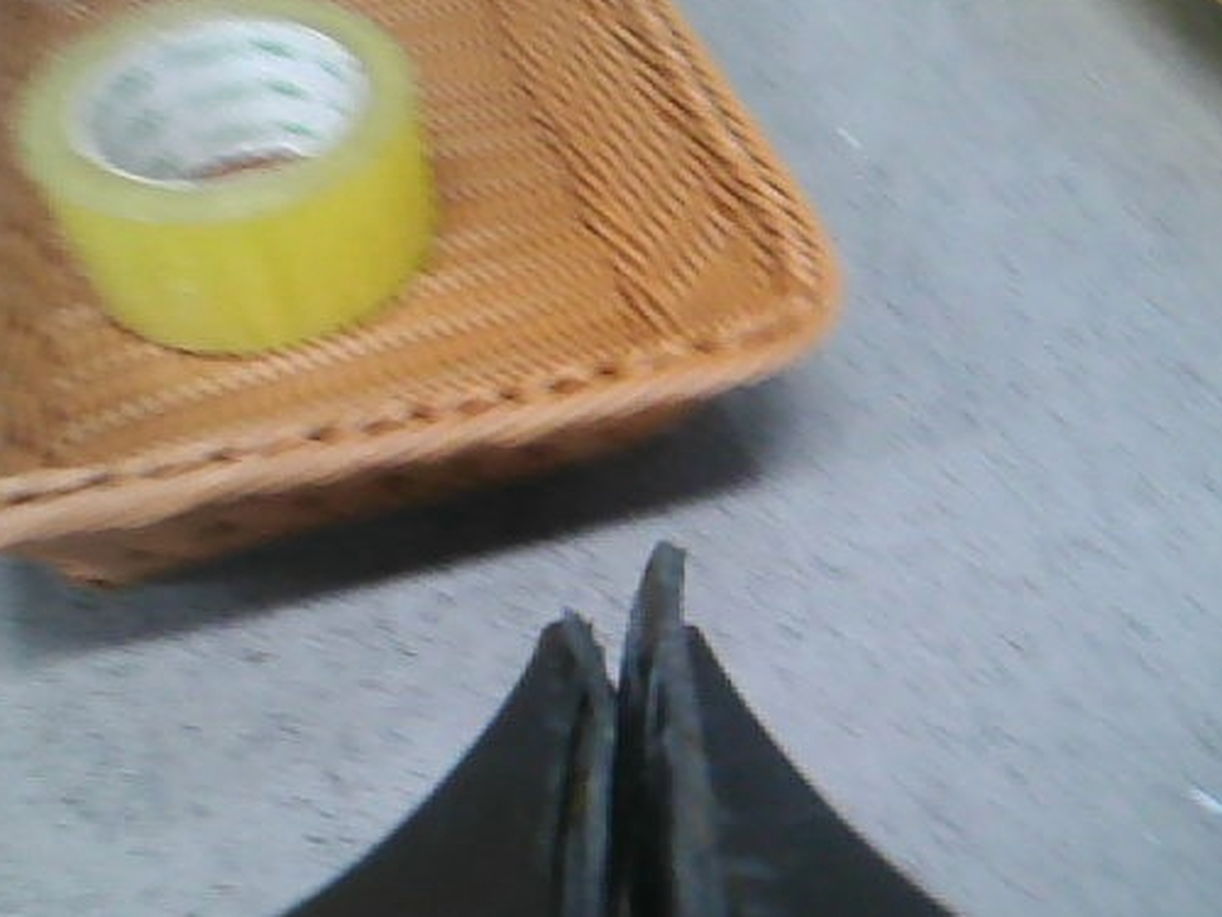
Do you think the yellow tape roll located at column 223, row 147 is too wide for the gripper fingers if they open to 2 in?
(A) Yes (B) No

(A) Yes

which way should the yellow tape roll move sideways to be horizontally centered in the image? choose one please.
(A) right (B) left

(A) right

